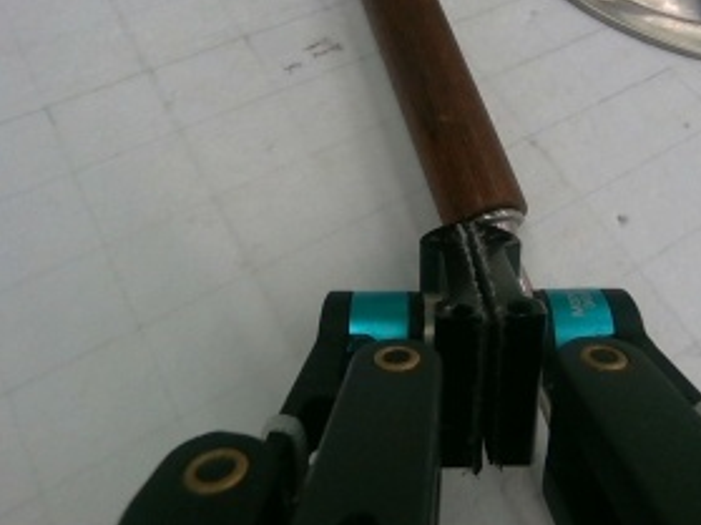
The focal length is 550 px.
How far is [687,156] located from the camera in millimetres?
122

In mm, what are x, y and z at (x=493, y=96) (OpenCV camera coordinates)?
(35, -40, 129)

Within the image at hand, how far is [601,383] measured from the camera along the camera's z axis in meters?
0.06

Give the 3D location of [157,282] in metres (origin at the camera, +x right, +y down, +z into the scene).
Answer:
(-0.038, 0.004, 0.113)

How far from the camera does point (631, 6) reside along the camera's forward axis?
0.14 metres

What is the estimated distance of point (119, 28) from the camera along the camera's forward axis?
0.448ft

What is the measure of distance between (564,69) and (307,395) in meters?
0.11

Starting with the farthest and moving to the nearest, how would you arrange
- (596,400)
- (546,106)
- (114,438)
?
(546,106) > (114,438) > (596,400)

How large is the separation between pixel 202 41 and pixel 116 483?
0.10 meters

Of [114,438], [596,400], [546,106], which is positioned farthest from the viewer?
[546,106]

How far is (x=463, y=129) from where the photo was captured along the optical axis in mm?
104

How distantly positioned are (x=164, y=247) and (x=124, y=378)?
27 millimetres

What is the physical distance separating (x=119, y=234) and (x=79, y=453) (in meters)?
0.04

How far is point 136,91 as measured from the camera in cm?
13.0

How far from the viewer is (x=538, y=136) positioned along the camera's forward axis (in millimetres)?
124

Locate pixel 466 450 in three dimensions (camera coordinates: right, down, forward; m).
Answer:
(0.017, 0.027, 0.077)

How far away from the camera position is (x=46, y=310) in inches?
4.38

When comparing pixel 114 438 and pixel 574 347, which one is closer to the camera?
pixel 574 347

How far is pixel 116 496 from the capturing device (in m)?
0.10

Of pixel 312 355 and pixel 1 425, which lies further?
pixel 1 425

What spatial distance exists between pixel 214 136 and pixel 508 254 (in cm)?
7.2

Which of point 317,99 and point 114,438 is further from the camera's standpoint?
point 317,99

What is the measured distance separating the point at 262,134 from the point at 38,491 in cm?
7.9
